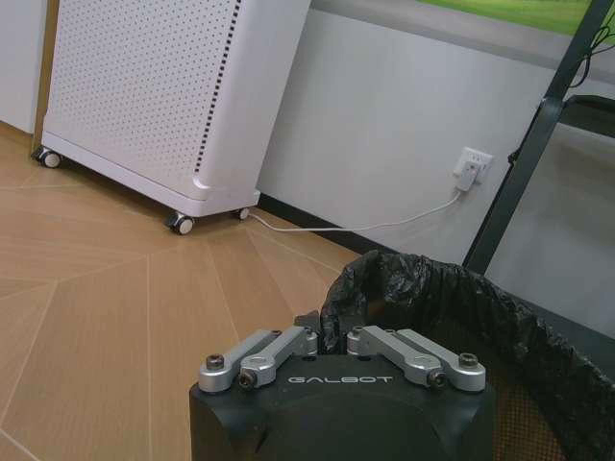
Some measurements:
**How much farther off is the spot at [355, 241] than the spot at [51, 233]?
[A] 51.9 cm
[B] 24.5 cm**
A

**Could you check if the spot at [275, 48] is closer to the camera than 40 cm?
[A] Yes
[B] No**
B

**the spot at [122, 21] further than 200 cm from cam
[A] Yes
[B] No**
B

**In this picture, how far from the camera is the spot at [600, 127]?
[A] 49.4 cm
[B] 27.4 cm
[C] 89.1 cm**
C

**What's the distance from my viewpoint to the spot at [565, 235]?
[A] 105.8 cm
[B] 419.6 cm
[C] 210.7 cm**
A

**Measure the straight-line distance from the spot at [65, 33] to the spot at [122, 21].
[A] 19.4 cm
[B] 9.1 cm**
A

**How far is the spot at [65, 33] from where the picture was taken?
[A] 151.5 cm
[B] 96.8 cm**
B

